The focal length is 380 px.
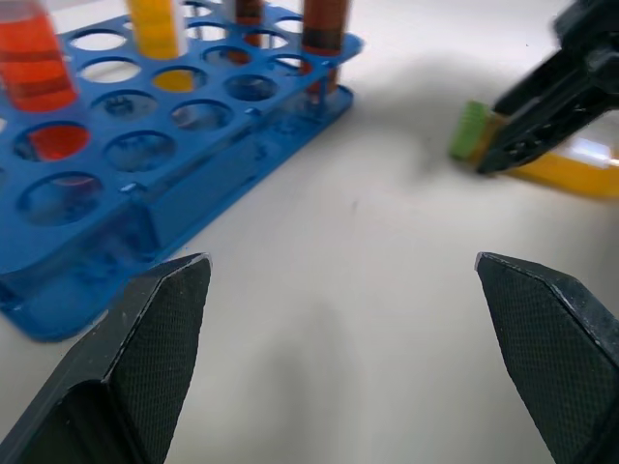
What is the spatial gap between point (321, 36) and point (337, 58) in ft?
0.051

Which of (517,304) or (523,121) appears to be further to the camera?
(523,121)

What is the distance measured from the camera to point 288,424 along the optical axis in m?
0.131

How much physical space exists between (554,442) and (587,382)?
0.056 ft

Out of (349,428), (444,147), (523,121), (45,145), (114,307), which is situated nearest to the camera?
(114,307)

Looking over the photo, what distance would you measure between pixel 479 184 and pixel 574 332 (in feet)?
0.587

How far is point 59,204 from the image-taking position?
0.144 m

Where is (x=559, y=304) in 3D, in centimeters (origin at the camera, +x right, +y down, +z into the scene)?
(4.5, 1.3, 6.8)

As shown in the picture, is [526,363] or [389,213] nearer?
[526,363]

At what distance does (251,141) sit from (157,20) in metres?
0.082

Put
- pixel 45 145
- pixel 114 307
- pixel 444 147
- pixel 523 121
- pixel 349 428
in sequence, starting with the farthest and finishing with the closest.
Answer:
pixel 444 147
pixel 523 121
pixel 45 145
pixel 349 428
pixel 114 307

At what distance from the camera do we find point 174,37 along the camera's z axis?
0.206 meters

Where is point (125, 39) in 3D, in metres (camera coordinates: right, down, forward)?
(-0.106, -0.113, 0.219)

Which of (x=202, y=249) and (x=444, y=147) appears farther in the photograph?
(x=444, y=147)

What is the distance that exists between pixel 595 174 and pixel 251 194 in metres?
0.199

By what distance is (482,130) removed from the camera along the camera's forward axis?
225mm

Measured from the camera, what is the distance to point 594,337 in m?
0.060

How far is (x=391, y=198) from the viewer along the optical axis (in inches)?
8.40

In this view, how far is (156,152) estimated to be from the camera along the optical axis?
16.7 cm

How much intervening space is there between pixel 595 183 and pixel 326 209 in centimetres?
16.2

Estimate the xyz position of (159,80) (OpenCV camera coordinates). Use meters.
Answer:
(-0.080, -0.083, 0.205)

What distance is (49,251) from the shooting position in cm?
12.5

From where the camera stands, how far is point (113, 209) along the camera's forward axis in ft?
0.454
